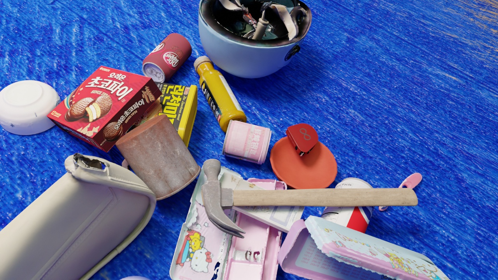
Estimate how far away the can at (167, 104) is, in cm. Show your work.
Edges: (128, 129), (188, 145)
Real span ≈ 11.2 cm
Span in pixels = √((188 − 128)² + (145 − 129)²) = 62 px
Focal length ≈ 360 px
Depth = focal length × real span ÷ span in pixels = 360 × 11.2 ÷ 62 = 65.0 cm
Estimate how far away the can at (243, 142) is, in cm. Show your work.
Edges: (225, 136), (268, 147)
Real span ≈ 8.0 cm
Span in pixels = √((268 − 225)² + (147 − 136)²) = 44 px
Depth = focal length × real span ÷ span in pixels = 360 × 8.0 ÷ 44 = 65.5 cm
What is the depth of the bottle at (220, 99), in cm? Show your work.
Edges: (200, 56), (234, 120)
Real span ≈ 14.6 cm
Span in pixels = √((234 − 200)² + (120 − 56)²) = 72 px
Depth = focal length × real span ÷ span in pixels = 360 × 14.6 ÷ 72 = 73.0 cm
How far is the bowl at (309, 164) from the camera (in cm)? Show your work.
Edges: (270, 162), (336, 162)
Real span ≈ 11.9 cm
Span in pixels = 336 − 270 = 66 px
Depth = focal length × real span ÷ span in pixels = 360 × 11.9 ÷ 66 = 64.9 cm
